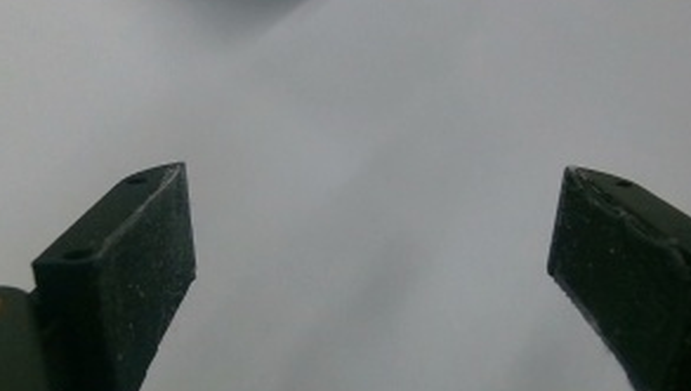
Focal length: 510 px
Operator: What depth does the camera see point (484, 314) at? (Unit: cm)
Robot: 18.1
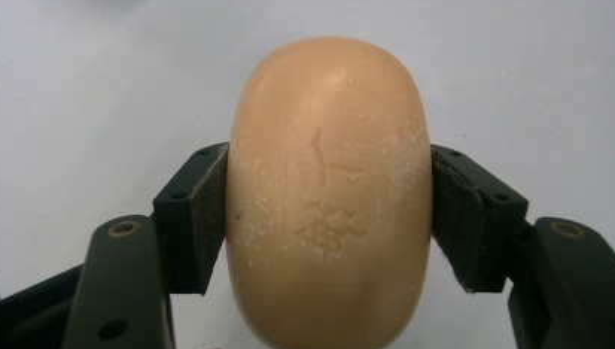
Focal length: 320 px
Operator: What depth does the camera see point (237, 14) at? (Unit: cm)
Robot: 18.8
